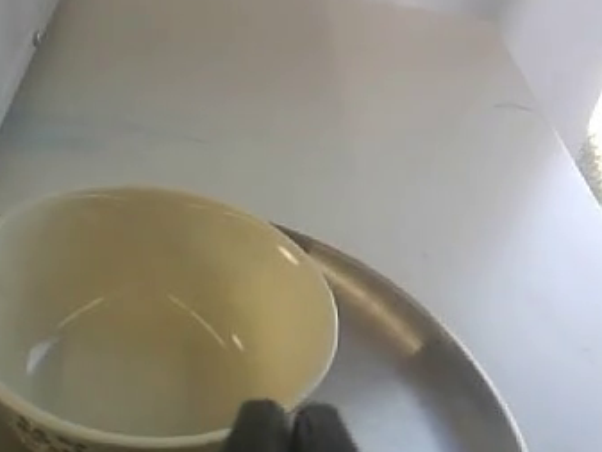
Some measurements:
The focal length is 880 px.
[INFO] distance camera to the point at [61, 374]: 324 millimetres
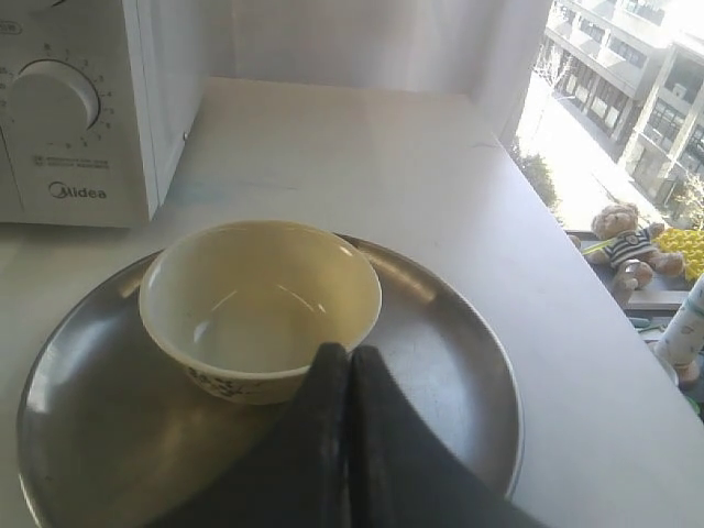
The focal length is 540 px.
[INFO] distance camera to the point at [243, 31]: 711 millimetres
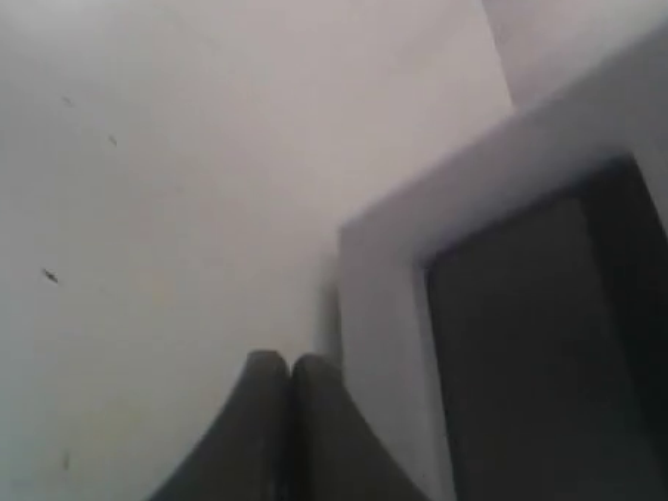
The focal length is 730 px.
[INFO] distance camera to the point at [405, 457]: 344 millimetres
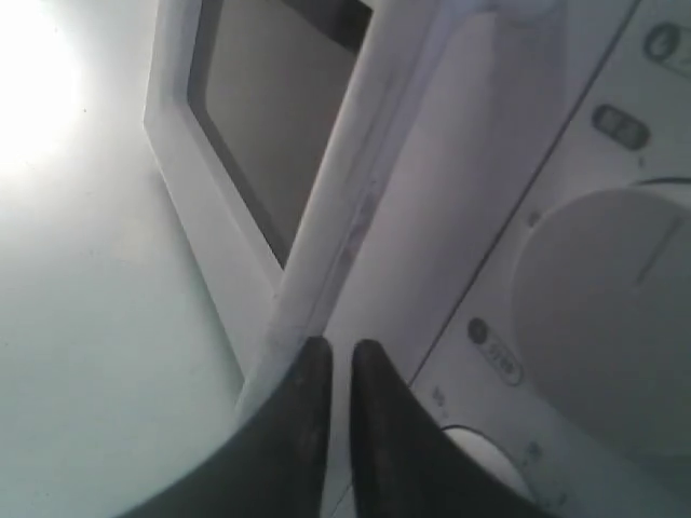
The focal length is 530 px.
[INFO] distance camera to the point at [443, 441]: 79 millimetres
